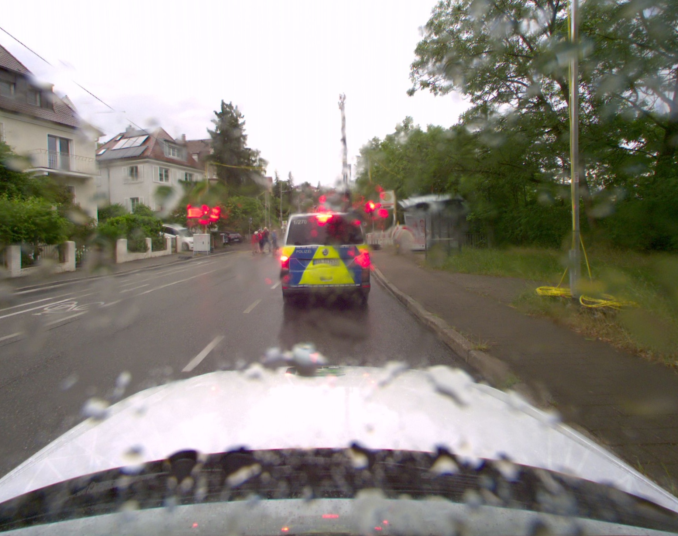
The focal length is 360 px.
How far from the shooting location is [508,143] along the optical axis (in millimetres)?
11630

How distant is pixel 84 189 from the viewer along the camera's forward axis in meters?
21.9

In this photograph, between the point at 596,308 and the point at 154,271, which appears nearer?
the point at 596,308

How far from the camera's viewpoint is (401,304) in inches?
307

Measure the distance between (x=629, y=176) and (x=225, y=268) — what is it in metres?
20.3

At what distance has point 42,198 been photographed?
14733mm

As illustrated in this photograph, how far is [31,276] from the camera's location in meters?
11.7

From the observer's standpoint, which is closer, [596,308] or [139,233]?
[596,308]

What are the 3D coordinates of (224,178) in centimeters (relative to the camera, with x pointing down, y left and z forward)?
(-1146, 1487, 4431)

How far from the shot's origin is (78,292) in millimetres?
8891

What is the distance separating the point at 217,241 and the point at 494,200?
21398 mm

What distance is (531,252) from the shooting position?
14.4 metres

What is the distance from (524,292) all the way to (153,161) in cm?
3535

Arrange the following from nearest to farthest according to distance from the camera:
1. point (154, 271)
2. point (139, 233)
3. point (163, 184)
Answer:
point (154, 271), point (139, 233), point (163, 184)

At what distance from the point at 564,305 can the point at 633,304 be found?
0.73 metres

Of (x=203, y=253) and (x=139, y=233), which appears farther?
(x=203, y=253)

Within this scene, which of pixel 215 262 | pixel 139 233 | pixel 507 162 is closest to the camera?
pixel 507 162

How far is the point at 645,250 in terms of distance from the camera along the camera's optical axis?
39.7 feet

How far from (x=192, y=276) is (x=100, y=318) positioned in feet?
19.2

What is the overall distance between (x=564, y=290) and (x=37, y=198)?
1888cm

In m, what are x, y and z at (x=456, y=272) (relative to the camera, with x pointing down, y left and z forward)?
(0.09, -3.66, 11.76)

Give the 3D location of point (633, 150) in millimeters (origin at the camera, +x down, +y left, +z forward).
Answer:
(-4806, -11971, 15266)

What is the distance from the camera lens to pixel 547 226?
50.7 feet
